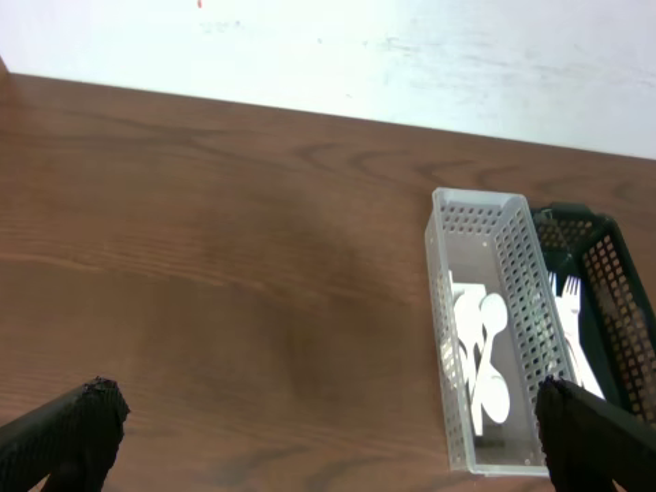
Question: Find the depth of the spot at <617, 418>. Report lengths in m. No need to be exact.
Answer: 0.07

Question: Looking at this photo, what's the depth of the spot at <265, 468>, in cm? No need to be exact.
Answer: 47

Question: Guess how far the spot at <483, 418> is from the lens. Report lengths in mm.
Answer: 519

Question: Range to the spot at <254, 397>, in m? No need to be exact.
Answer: 0.51

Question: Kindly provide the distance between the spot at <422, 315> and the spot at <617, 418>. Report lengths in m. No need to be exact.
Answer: 0.52

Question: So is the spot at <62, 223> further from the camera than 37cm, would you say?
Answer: Yes.

